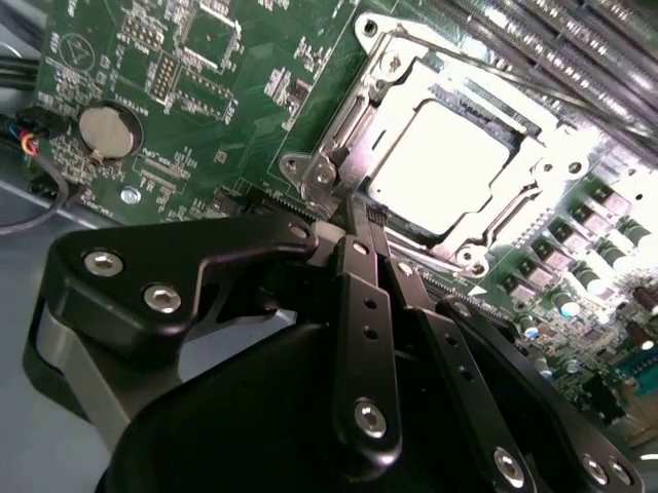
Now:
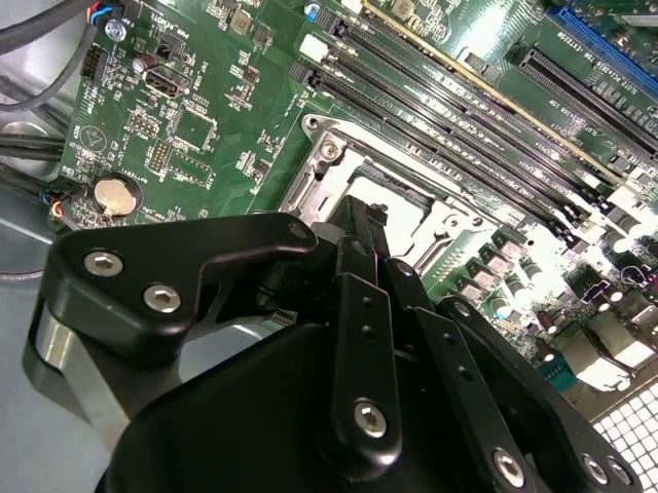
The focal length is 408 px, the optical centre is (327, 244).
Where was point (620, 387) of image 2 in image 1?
out of view
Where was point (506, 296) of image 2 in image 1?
[597, 267]
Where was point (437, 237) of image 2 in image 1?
[522, 188]
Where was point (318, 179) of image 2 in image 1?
[374, 105]
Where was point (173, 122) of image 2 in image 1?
[182, 28]
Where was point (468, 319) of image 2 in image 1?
on the gripper
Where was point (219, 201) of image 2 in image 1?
[241, 141]
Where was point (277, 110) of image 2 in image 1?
[322, 8]
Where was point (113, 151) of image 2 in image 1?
[104, 70]
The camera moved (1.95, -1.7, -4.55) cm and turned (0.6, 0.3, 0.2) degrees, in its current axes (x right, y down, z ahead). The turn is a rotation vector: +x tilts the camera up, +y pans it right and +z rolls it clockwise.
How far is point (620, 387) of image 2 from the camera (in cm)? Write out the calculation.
Match in image 1: out of view, so can't triangulate
Depth ≈ 21.6 cm
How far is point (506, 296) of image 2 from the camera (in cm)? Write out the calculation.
Match in image 1: (597, 267)
Lens distortion: small
With the camera's turn undone = (597, 267) rotated by (-0.6, -0.3, -0.2) degrees = (594, 270)
Shift in x = 594 − 506 = 88 px
Pixels from centre = 594 − 327 = 267 px
Depth = (focal length × move right − pixels from centre × move ahead) / shift = (408 × 1.95 − 267 × (-4.55)) / 88 = (795.6 − (-1214.85)) / 88 = 2010.45 / 88 = 22.8 cm
